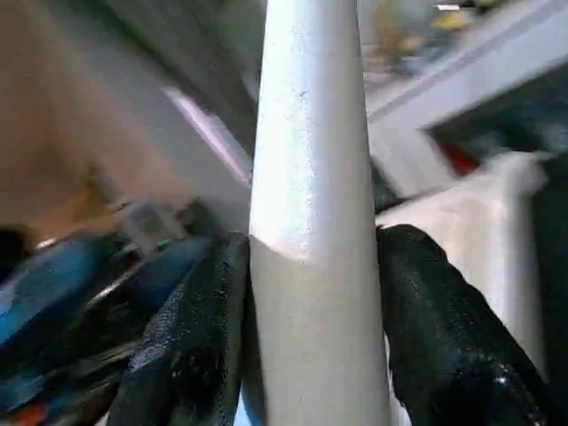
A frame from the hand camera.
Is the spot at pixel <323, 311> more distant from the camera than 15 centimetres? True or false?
False
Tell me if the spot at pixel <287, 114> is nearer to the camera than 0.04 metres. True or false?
False
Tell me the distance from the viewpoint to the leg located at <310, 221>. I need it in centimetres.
Around 9.0 centimetres
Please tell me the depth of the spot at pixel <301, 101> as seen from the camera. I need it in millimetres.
Around 104 millimetres
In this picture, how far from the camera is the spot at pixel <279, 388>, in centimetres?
Around 7.8 centimetres
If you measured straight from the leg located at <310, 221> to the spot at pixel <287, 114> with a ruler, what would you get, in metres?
Around 0.035 metres
